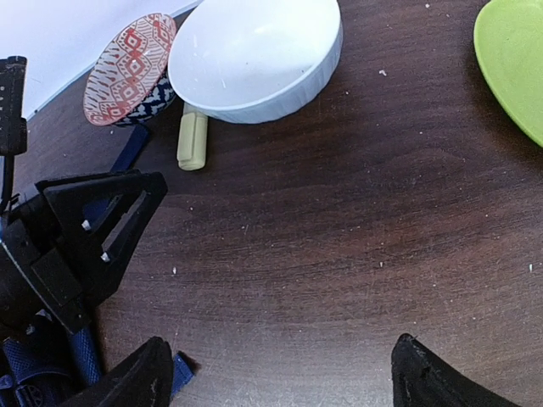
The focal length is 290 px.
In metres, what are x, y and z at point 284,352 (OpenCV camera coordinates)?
(0.006, 0.105, 0.182)

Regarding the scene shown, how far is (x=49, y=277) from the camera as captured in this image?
0.333ft

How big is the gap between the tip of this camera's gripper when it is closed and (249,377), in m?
0.125

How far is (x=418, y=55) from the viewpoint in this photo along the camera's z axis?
0.594ft

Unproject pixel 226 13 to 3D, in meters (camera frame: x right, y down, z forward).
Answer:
(-0.035, -0.137, 0.177)

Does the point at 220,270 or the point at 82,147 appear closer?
the point at 220,270

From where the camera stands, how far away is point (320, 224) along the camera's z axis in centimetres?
18.9

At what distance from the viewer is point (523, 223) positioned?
14.0cm

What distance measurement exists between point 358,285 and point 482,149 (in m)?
0.125

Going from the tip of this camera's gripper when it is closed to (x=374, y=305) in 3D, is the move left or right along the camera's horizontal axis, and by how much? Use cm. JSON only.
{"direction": "right", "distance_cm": 6.1}

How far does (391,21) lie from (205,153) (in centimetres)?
19.2

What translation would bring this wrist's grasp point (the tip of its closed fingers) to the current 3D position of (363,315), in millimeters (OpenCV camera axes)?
(55, 19, 77)

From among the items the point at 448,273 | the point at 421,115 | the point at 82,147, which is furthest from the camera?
the point at 82,147

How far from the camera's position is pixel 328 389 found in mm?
167

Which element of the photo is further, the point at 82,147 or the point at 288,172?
the point at 82,147

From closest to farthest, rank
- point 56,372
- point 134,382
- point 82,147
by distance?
point 134,382
point 56,372
point 82,147

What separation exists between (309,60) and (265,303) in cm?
18.0

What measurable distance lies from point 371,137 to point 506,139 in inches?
3.97

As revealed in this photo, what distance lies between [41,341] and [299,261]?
0.291m

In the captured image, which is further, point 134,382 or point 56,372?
point 56,372

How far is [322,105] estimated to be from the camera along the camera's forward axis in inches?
7.94

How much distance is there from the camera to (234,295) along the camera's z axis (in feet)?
0.662

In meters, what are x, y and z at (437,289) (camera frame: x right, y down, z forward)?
(0.102, 0.055, 0.156)

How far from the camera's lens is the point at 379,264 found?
171 mm

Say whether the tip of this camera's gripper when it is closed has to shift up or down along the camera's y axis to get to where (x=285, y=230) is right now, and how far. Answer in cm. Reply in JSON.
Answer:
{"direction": "up", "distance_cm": 3.5}

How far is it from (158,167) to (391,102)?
0.666ft

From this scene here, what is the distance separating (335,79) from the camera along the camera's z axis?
0.662ft
